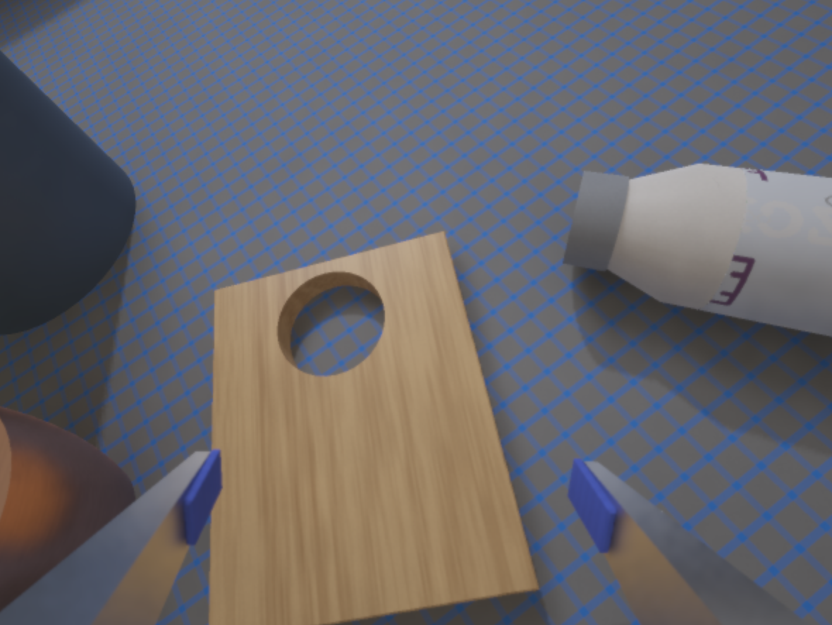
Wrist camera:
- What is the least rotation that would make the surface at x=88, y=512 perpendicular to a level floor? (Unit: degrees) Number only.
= 10
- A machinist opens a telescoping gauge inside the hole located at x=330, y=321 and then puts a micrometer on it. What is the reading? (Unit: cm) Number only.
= 4.0
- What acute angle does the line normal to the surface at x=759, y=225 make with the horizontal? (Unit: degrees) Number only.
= 71
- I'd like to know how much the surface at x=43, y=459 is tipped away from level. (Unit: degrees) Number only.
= 87
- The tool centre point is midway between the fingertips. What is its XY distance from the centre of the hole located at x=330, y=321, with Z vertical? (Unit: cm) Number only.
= 6.1
